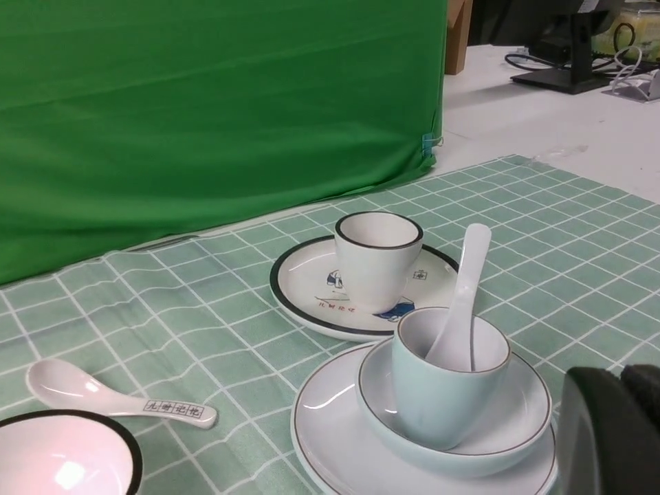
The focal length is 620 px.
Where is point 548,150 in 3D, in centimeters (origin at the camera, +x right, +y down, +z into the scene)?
(37.1, -16.5, 103.5)

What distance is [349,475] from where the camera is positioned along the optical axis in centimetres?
39.8

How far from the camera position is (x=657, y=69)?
156.2 cm

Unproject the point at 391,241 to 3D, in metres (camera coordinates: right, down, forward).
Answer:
(0.056, -0.005, 0.567)

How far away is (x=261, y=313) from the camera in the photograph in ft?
1.878

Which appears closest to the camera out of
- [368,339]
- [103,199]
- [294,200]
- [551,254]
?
[368,339]

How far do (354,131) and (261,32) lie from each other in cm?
18.8

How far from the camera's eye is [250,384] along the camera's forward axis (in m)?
0.482

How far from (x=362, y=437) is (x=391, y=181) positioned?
0.499 m

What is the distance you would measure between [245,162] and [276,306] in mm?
215

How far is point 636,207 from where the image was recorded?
32.72 inches

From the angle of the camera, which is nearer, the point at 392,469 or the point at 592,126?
the point at 392,469

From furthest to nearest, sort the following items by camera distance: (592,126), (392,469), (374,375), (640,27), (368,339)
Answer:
(640,27)
(592,126)
(368,339)
(374,375)
(392,469)

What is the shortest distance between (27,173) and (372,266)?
0.327 m

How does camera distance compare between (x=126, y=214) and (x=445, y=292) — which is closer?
(x=445, y=292)

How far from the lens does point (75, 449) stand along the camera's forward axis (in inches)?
14.78

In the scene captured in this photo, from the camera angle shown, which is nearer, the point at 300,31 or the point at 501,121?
the point at 300,31

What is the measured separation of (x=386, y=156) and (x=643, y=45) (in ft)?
4.218

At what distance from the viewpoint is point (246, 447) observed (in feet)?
1.394

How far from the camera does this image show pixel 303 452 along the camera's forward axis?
1.304 feet

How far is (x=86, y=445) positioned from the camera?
374 mm

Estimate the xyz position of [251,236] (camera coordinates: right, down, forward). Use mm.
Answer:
(-88, -12, 708)

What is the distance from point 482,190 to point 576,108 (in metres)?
0.562
